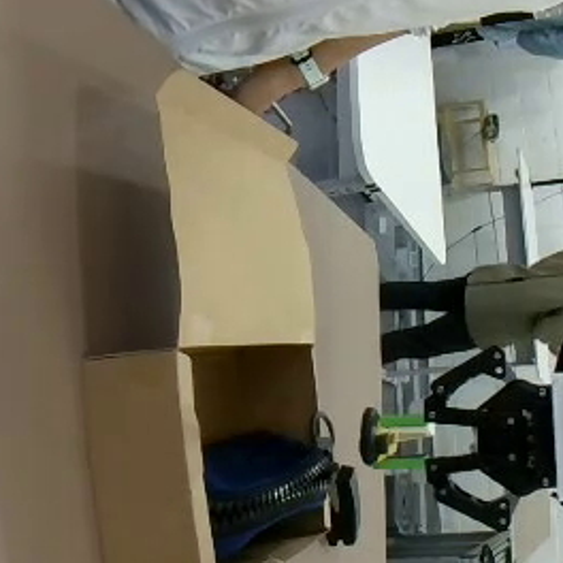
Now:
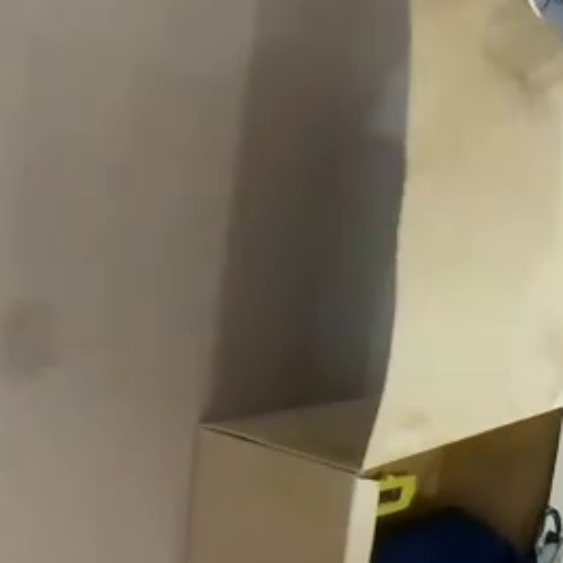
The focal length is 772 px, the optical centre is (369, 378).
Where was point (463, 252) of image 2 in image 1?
[212, 232]
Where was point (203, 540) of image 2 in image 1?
[98, 431]
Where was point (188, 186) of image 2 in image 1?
[58, 223]
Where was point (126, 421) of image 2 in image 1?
[46, 354]
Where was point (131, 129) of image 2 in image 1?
[27, 193]
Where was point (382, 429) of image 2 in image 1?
[185, 318]
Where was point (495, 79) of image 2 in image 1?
[214, 139]
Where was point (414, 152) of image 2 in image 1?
[174, 179]
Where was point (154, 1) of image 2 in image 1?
[28, 124]
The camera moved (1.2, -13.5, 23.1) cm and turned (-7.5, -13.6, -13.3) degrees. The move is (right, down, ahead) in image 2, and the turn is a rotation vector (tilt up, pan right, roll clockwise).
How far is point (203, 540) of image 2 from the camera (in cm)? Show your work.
In image 1: (98, 431)
Lens distortion: too large to triangulate
Depth by eye ≈ 32.9 cm
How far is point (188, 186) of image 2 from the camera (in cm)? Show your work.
In image 1: (58, 223)
Lens distortion: too large to triangulate
Depth by eye ≈ 29.2 cm
